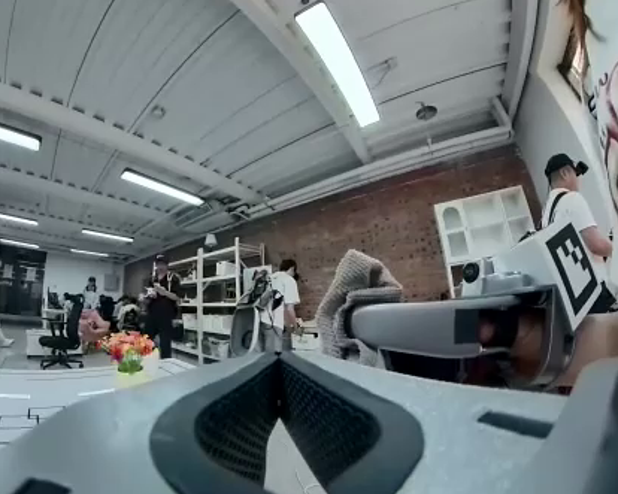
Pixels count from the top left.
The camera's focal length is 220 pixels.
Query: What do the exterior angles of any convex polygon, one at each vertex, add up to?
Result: They always add up to 360 degrees.
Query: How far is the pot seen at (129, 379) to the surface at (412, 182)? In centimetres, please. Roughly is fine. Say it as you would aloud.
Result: three hundred twenty-eight centimetres
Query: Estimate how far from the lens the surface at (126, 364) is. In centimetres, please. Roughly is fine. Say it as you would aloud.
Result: forty-seven centimetres
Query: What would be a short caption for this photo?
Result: Gripper's view of a busy workshop
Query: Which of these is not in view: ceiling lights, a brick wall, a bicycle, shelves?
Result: Bicycle
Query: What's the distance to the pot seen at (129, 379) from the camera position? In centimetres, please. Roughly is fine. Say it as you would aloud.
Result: forty-seven centimetres
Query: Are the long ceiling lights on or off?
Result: On
